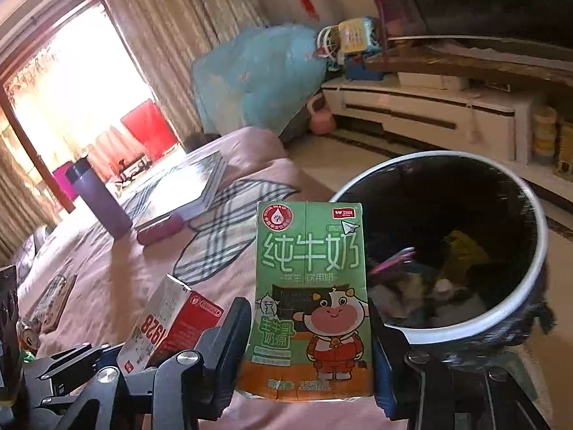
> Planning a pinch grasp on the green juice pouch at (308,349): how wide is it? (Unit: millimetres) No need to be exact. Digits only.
42
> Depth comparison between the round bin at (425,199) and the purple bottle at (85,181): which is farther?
purple bottle
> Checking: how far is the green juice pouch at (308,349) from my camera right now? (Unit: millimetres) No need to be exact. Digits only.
94
